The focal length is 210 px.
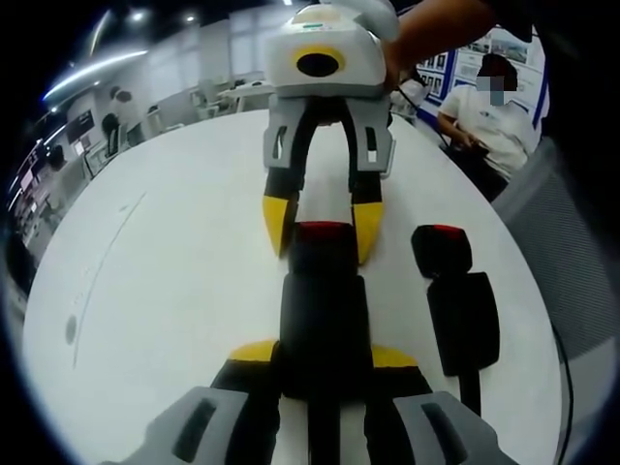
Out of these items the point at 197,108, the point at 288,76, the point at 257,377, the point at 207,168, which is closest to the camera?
the point at 257,377

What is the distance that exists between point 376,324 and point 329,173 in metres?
0.198

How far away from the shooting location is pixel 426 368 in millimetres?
111

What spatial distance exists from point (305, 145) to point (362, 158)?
50 mm

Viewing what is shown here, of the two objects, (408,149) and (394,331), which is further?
(408,149)

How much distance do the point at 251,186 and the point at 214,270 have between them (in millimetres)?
126

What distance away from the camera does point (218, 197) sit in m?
0.226

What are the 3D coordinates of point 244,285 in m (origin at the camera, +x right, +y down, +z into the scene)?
(-0.059, 0.027, 0.152)

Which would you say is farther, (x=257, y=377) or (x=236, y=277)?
(x=236, y=277)

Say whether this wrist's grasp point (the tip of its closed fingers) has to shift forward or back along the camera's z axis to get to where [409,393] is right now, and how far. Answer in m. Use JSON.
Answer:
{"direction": "back", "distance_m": 0.056}

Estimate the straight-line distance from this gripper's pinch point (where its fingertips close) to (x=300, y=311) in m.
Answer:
0.030

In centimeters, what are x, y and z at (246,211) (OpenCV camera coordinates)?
(-7.8, -4.1, 20.7)

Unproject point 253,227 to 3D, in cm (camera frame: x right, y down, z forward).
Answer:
(-6.5, -2.3, 19.2)

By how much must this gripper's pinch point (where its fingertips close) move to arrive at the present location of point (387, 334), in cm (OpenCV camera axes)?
(4.4, 0.0, 1.3)

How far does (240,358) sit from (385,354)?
0.072 m

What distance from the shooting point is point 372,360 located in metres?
0.089

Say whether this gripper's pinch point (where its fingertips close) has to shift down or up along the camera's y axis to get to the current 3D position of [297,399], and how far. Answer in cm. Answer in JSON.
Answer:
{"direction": "down", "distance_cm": 3.2}

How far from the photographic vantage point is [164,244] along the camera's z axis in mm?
177

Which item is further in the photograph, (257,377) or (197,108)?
(197,108)

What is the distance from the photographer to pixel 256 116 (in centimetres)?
49.6

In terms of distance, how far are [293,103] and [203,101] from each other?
2.734 meters

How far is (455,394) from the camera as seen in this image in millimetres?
94

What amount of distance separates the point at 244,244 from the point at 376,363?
146 millimetres

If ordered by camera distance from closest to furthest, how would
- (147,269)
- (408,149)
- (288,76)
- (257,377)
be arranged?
1. (257,377)
2. (288,76)
3. (147,269)
4. (408,149)

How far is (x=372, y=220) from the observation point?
0.144 meters

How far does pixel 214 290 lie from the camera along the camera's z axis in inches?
5.79

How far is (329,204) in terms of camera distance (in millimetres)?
215
